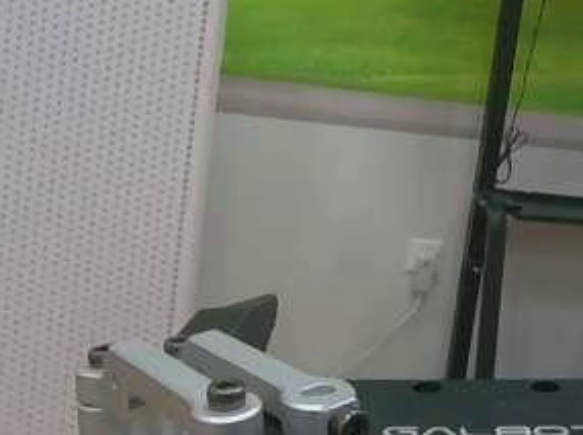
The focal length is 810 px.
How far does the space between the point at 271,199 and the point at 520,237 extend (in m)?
0.619

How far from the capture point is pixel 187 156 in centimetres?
137.3

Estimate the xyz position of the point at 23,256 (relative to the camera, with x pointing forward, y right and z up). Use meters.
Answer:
(1.402, -0.425, -0.058)

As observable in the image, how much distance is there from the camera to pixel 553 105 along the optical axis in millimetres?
1895

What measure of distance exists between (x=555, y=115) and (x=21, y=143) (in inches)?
47.50

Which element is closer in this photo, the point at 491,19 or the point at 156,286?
the point at 156,286

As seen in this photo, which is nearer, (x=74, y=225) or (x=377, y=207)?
(x=74, y=225)

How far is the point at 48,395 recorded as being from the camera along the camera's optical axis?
1.462m

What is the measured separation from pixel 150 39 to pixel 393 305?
0.975m

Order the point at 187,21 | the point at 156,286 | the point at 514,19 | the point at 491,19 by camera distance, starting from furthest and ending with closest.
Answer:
the point at 491,19
the point at 514,19
the point at 156,286
the point at 187,21

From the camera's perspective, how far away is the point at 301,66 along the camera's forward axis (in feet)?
6.102

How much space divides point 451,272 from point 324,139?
1.506ft

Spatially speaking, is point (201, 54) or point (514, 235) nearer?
point (201, 54)

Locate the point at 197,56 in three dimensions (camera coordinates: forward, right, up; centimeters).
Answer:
(133.6, -15.1, 26.5)

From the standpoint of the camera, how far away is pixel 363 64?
1.861 metres

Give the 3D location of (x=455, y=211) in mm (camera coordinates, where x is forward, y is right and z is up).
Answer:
(1954, 401, 14)

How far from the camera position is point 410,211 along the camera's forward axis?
1951 mm

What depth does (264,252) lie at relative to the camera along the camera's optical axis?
196.7cm

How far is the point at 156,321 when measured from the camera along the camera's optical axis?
1.438 meters

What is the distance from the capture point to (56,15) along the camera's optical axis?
4.296 feet

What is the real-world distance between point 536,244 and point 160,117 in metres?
1.061

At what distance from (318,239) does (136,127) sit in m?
0.712

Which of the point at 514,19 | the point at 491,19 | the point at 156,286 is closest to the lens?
the point at 156,286
